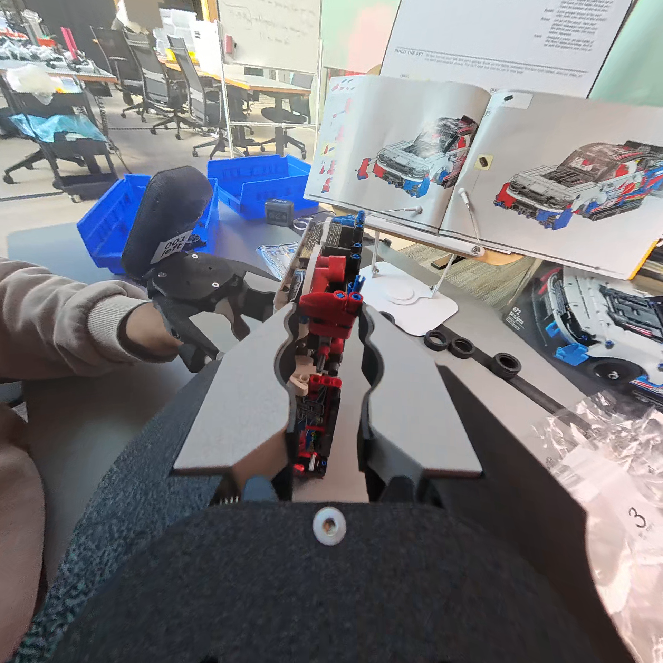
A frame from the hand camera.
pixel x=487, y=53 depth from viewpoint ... 0.386 m
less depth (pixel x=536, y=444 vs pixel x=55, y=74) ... pixel x=536, y=444
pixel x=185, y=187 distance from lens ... 0.192 m
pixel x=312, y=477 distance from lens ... 0.327 m
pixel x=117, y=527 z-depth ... 0.053 m
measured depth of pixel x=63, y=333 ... 0.278 m
